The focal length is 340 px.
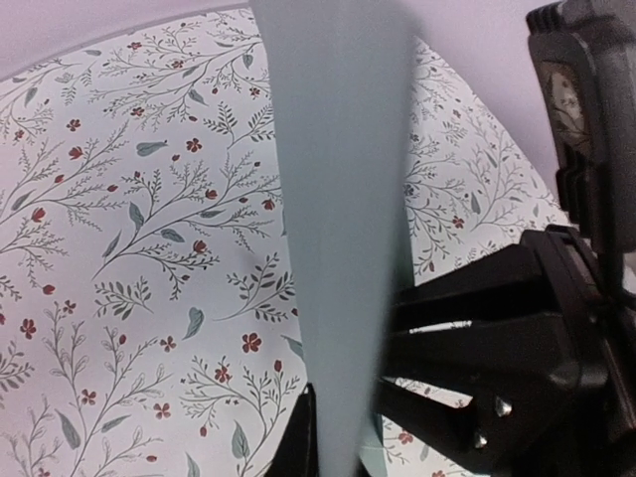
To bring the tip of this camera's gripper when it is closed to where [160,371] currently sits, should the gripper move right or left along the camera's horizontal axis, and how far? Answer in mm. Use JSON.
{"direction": "left", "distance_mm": 122}

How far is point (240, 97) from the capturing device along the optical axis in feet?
1.19

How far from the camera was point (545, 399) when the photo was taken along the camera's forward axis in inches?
2.48

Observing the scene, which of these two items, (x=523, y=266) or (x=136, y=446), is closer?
(x=523, y=266)

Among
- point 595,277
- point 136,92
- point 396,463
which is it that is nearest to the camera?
point 595,277

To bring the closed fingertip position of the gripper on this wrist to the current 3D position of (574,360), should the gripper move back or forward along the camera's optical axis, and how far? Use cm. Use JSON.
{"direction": "back", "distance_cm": 3.2}

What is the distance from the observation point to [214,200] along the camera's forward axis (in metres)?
0.30

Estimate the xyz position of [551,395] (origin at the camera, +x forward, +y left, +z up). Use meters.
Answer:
(0.061, -0.057, -0.039)

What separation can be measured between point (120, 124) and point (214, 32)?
201 mm

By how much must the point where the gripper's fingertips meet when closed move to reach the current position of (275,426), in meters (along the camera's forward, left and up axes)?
(0.149, 0.032, -0.104)

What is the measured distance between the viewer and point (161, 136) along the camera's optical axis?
315 millimetres

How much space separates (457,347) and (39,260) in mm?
318

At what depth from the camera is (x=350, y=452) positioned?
62mm

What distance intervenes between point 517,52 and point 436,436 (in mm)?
637

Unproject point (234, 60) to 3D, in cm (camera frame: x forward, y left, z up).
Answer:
(38.7, 10.4, 22.3)

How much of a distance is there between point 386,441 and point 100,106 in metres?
0.45

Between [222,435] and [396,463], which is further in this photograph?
[396,463]

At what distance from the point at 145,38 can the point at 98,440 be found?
460 mm

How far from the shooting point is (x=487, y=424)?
0.09 metres

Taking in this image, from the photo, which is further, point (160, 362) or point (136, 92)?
point (136, 92)

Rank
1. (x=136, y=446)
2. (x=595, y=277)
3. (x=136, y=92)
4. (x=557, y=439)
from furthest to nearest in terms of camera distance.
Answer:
(x=136, y=92)
(x=136, y=446)
(x=595, y=277)
(x=557, y=439)

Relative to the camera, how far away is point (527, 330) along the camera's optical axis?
76mm

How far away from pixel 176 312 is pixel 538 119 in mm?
639

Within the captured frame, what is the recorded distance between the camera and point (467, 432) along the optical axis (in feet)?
0.31

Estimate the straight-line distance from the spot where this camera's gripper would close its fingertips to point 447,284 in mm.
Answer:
56

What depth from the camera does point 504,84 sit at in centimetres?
52.8

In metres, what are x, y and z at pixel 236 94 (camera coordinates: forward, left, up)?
(0.364, 0.092, 0.162)
